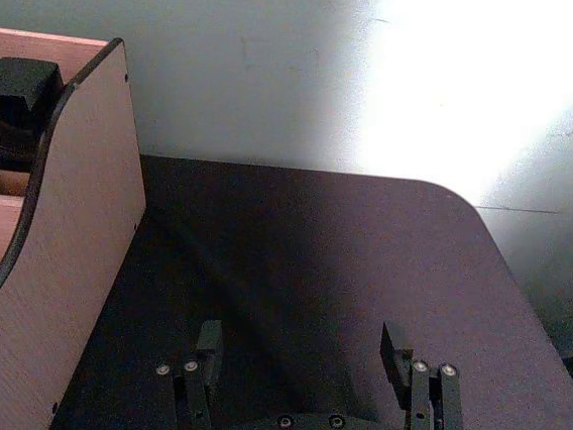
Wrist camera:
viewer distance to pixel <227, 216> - 33.0 cm.
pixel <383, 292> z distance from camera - 29.4 cm.
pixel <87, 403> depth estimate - 21.2 cm.
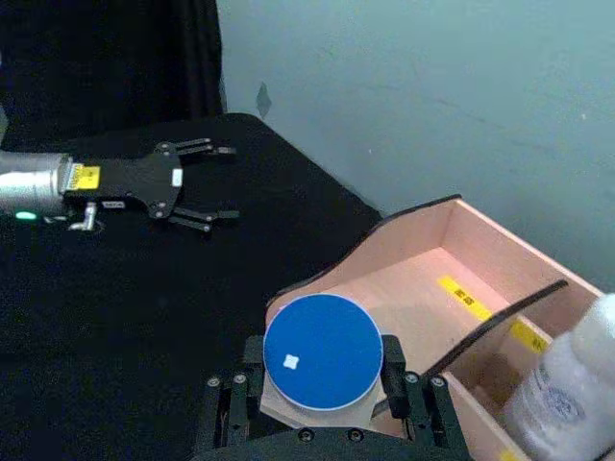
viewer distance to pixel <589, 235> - 32.1 cm.
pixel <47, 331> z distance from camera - 36.9 cm.
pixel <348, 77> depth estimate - 53.1 cm.
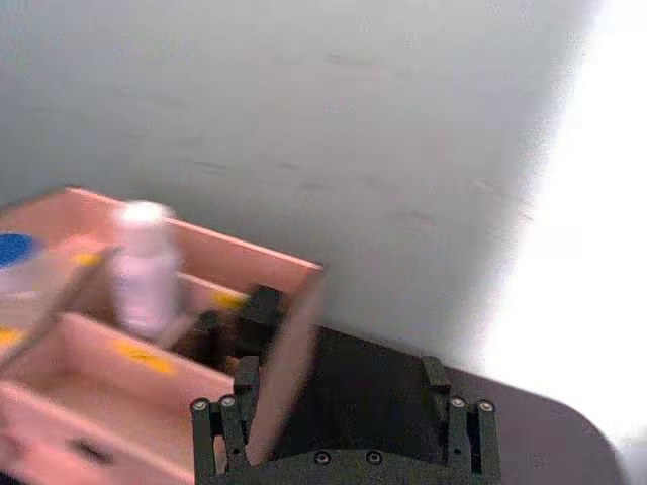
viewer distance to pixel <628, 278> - 35.8 cm.
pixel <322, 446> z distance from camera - 34.2 cm.
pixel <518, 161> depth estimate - 33.8 cm.
